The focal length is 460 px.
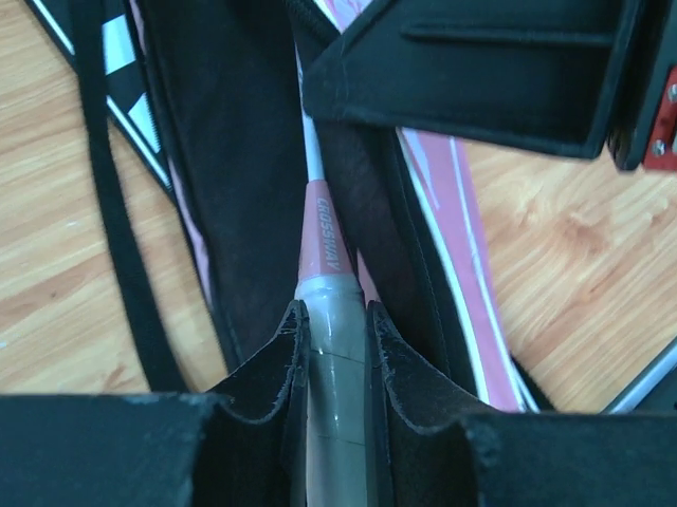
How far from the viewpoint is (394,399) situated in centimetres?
7.3

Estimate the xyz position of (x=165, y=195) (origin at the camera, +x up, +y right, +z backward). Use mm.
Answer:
(36, -109, -288)

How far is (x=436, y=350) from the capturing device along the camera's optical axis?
120mm

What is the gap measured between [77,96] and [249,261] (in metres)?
0.155

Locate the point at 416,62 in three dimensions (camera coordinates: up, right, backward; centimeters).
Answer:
(4.8, 2.0, -11.5)

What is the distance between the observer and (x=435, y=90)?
116 mm

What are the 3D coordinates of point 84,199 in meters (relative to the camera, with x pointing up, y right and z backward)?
(0.033, -0.153, -0.275)

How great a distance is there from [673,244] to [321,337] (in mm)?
416

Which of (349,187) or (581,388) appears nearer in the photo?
(349,187)

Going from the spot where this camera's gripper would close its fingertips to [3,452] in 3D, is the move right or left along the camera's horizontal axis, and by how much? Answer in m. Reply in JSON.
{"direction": "left", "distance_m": 0.024}

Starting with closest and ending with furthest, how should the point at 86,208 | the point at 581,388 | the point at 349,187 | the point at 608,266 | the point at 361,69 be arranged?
the point at 361,69
the point at 349,187
the point at 86,208
the point at 581,388
the point at 608,266

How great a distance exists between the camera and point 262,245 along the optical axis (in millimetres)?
269

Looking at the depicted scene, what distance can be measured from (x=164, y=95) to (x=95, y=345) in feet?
0.513

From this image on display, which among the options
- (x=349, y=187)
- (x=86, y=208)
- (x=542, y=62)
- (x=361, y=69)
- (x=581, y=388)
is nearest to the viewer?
(x=542, y=62)

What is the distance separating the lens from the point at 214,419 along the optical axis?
1.29 inches

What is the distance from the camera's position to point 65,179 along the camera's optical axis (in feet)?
0.902

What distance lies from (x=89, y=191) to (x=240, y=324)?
12.3cm

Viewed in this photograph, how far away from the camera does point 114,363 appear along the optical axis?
0.257m

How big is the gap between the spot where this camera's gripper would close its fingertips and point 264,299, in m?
0.122

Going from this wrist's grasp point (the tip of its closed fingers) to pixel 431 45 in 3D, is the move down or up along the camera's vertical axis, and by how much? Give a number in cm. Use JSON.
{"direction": "up", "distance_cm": 7.0}

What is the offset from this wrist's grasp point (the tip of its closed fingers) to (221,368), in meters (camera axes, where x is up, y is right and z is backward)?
(-0.049, -0.070, -0.122)

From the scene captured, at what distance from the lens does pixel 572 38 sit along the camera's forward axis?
0.095 m

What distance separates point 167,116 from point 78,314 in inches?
5.08

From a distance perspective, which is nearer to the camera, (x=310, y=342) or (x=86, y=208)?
(x=310, y=342)

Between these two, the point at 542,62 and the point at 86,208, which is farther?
the point at 86,208

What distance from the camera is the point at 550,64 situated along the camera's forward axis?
0.100m

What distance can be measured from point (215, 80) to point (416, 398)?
26.4cm
